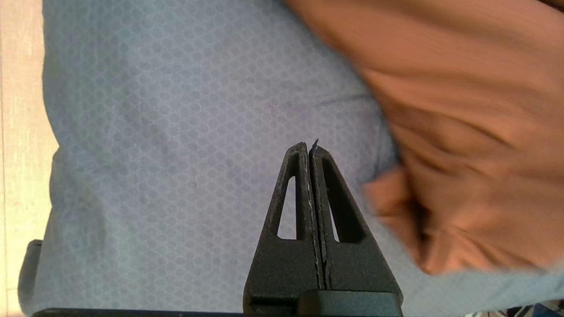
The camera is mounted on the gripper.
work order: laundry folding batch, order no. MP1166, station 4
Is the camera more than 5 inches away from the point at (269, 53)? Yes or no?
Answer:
Yes
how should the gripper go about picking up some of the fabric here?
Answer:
pinch a raised fold or a loose edge gently and lift slowly so it doesn't snag or drag the rest along.
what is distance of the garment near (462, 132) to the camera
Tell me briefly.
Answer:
Depth: 7.8 inches.
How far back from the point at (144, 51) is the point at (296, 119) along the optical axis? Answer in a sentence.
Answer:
I'd say 1.5 inches.
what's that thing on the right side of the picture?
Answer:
it's a crumpled piece of brown-orange fabric, a bit blurry.
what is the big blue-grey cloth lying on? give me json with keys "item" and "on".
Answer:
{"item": "blue-grey cloth", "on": "light wooden-looking surface"}
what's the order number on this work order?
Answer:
it's MP1166
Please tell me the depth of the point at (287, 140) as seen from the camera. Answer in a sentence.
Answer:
I'd estimate 8.7 inches.
